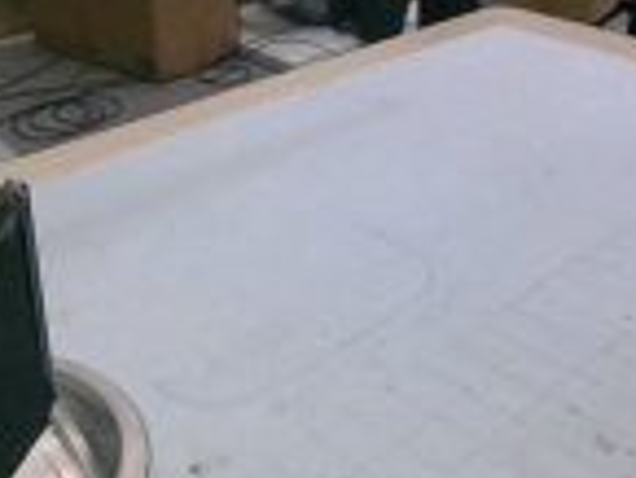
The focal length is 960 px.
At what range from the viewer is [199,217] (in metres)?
0.499

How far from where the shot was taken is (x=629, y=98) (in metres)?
0.629

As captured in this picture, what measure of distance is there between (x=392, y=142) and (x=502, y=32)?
0.240 meters

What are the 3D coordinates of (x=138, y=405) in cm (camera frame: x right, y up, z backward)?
(-6.7, -6.2, -37.2)

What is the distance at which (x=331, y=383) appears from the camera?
379 millimetres

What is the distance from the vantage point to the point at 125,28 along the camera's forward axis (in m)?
2.415

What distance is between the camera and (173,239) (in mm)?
479

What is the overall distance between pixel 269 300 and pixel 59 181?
0.174m

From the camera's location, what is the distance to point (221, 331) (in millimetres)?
412

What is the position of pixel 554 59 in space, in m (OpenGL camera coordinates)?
(0.180, 0.136, -0.702)

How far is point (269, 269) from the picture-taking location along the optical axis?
0.452 metres

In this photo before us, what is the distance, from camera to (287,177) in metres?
0.537

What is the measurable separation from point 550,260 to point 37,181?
284mm

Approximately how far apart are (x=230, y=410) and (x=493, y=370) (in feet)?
0.343

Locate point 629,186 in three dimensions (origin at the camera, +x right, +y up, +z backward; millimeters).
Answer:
(174, 29, -517)

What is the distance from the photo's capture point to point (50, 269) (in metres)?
0.458
